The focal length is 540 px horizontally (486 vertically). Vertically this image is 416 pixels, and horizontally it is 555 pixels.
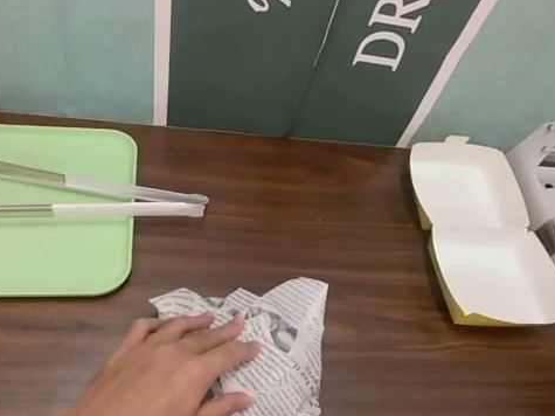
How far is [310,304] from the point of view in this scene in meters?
0.476

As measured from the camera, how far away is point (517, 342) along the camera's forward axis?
0.541 meters

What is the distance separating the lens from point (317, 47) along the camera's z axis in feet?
1.792

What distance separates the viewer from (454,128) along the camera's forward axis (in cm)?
66.6

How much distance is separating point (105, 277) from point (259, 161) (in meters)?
0.247

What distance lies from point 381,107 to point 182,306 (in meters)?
0.347

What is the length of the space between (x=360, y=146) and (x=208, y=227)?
9.46 inches

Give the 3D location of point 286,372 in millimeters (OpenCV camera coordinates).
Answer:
(7, 145, 427)

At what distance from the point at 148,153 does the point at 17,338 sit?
28.0cm

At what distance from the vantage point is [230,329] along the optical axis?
442mm

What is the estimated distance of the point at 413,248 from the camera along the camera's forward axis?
59.1 centimetres

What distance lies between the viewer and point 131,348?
1.238 ft

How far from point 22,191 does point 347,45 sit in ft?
1.190

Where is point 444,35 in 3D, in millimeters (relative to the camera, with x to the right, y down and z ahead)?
(166, -190, 548)

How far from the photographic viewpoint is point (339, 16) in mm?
517

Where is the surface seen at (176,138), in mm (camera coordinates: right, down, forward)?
(-123, -93, 646)

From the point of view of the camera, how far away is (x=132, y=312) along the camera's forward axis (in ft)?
1.579
